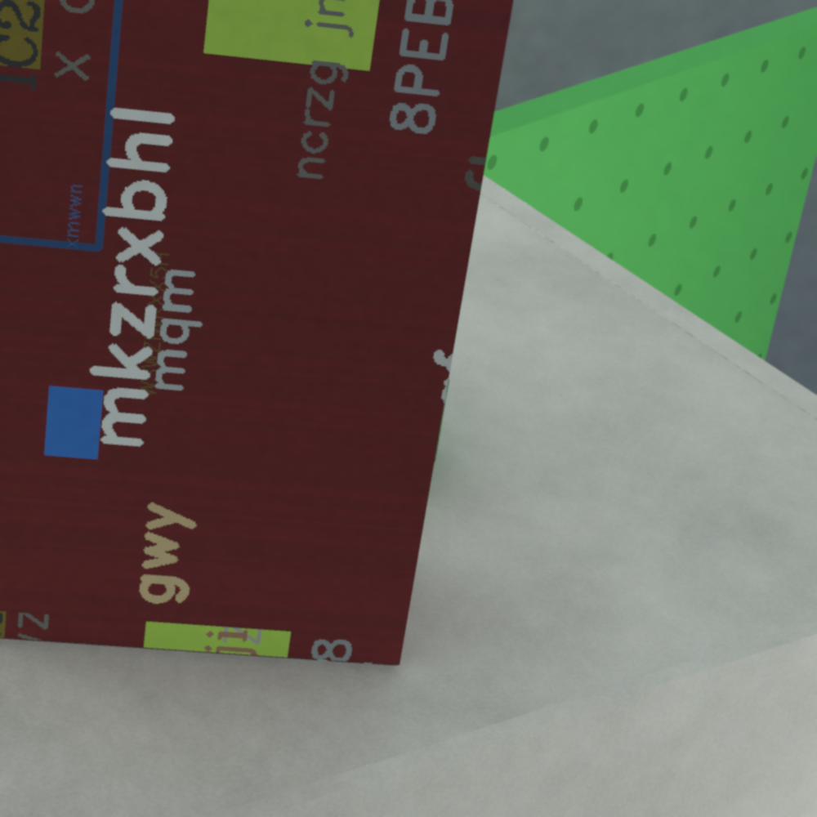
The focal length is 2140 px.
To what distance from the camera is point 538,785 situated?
439mm

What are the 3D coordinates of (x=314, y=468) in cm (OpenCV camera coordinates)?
(-1.8, 1.2, 41.4)

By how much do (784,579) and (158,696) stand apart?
154 mm

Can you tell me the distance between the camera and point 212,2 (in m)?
0.37

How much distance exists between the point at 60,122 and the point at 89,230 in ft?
0.07

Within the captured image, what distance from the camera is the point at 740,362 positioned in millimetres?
586

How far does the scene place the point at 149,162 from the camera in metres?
0.38

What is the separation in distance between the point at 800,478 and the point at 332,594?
156 millimetres

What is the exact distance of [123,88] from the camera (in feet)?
1.23

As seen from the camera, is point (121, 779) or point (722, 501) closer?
point (121, 779)

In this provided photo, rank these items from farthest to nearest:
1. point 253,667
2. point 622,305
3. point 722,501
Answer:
point 622,305
point 722,501
point 253,667

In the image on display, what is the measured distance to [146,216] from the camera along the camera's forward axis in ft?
1.26

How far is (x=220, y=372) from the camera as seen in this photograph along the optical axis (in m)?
0.40

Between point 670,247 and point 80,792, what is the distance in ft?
3.02

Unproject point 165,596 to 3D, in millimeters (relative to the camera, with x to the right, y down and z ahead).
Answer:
(-48, 37, 426)

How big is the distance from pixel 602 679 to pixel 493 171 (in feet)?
2.15

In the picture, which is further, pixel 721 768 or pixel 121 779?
pixel 721 768

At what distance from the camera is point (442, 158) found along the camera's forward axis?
1.262 feet

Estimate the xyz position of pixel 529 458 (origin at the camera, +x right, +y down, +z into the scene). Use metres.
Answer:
(0.029, 0.012, 0.523)

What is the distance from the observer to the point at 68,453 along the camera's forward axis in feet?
1.34

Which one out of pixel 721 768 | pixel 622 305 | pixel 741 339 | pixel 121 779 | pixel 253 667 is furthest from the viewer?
pixel 741 339

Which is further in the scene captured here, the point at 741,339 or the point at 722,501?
the point at 741,339
